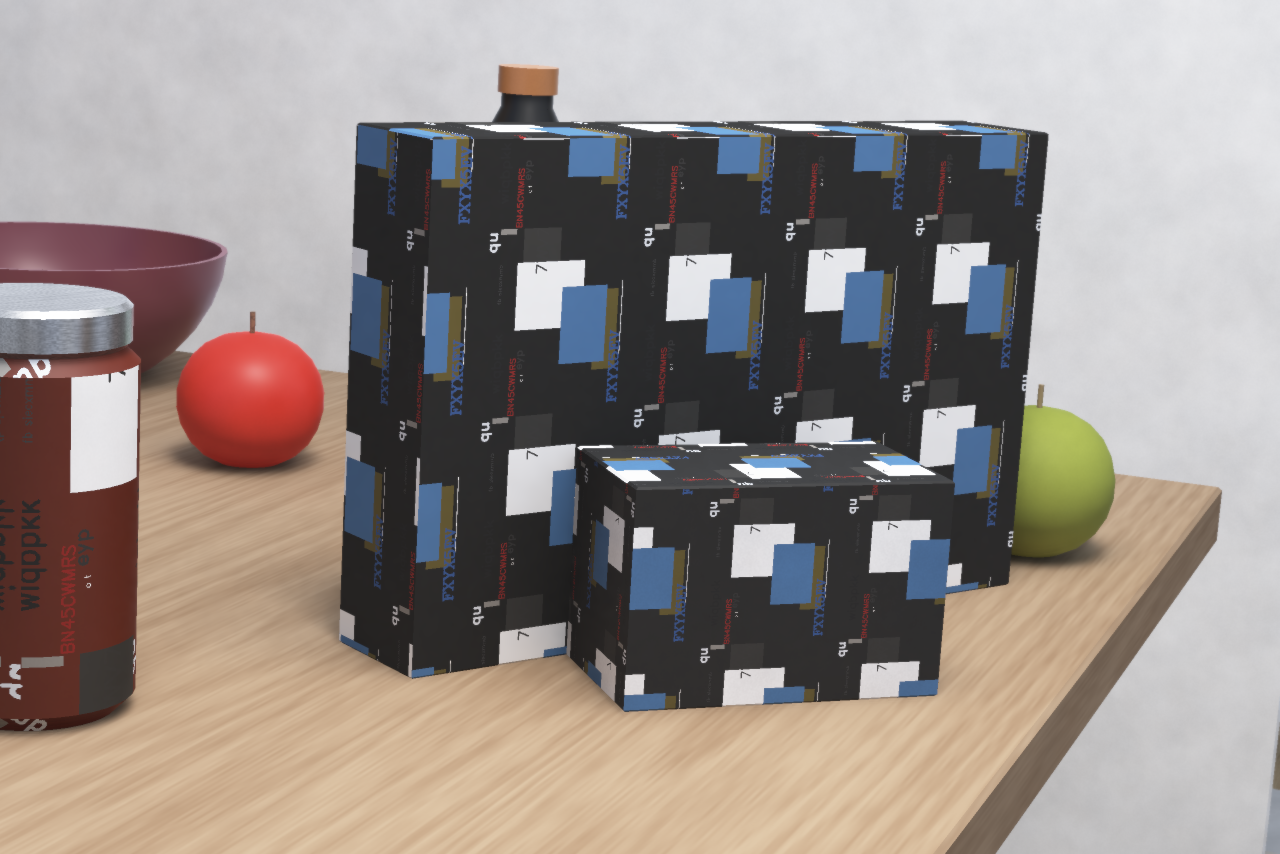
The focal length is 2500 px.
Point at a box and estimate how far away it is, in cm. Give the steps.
Pixel: (757, 573)
Endpoints: (570, 579), (946, 573)
Size in pixels = sqrt((946 - 570)**2 + (579 - 573)**2) = 376 px
Physical size ~ 13.4 cm
Distance from the camera = focal length * physical size / size in pixels = 2500 * 13.4 / 376 = 89.1 cm
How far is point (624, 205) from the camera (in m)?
0.891
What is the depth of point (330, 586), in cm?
98.9
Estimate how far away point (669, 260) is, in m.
0.908
